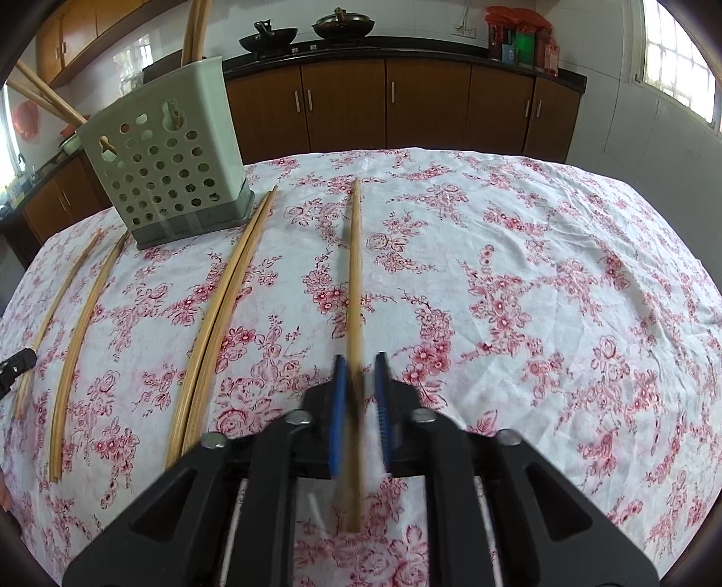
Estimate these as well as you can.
Please compute the straight-line distance between the point at (568, 178) and the point at (578, 436).
[A] 15.6 centimeters
[B] 155.9 centimeters
[C] 72.4 centimeters
[D] 33.6 centimeters
D
Please compute the straight-line distance between the point at (354, 430) and the point at (396, 339).
[A] 8.7 centimeters
[B] 5.0 centimeters
B
Please compute the straight-line distance between the point at (257, 127) and the point at (577, 337).
[A] 1172.4 centimeters
[B] 137.4 centimeters
[C] 573.8 centimeters
[D] 280.8 centimeters
B
Farther one, the point at (568, 178) or the point at (257, 127)?
[A] the point at (257, 127)
[B] the point at (568, 178)
A
Which one is less deep in the scene, the point at (160, 139) or the point at (578, 436)?
[A] the point at (578, 436)
[B] the point at (160, 139)
A
